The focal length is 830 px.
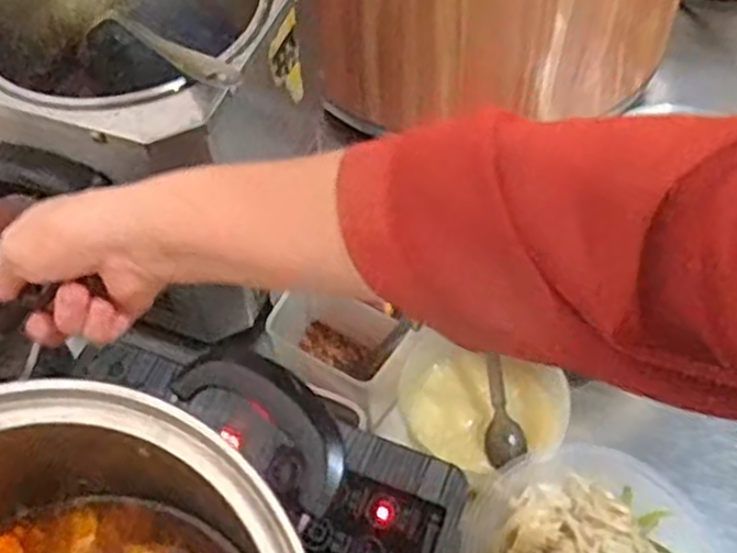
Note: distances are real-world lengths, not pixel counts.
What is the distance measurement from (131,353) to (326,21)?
31.0 cm

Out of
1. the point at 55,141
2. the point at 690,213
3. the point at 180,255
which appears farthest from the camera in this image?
the point at 55,141

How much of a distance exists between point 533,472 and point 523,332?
26.1 centimetres

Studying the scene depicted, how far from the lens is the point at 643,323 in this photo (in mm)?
292

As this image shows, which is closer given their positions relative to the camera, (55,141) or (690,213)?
(690,213)

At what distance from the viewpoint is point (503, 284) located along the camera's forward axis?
1.016ft

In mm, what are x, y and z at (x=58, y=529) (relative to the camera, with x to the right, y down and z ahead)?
(-180, 143, 494)

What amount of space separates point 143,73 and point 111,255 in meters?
0.307

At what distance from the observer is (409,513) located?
1.745 ft

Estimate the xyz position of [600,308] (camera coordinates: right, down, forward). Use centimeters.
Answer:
(7.9, 0.9, 29.6)

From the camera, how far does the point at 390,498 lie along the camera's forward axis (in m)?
0.539

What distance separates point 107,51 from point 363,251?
397 millimetres

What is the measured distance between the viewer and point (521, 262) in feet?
0.994

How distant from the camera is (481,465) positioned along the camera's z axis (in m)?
0.603

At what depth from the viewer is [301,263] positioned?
1.182ft

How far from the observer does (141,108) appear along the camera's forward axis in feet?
1.549

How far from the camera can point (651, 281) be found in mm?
281

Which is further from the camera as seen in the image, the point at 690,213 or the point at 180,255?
the point at 180,255

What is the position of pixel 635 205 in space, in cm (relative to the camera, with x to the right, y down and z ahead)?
(8.9, -2.5, 28.5)

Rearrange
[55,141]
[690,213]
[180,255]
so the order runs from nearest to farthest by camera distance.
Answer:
[690,213], [180,255], [55,141]

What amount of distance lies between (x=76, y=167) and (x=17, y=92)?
0.057 metres

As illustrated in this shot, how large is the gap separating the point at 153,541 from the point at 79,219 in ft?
0.661
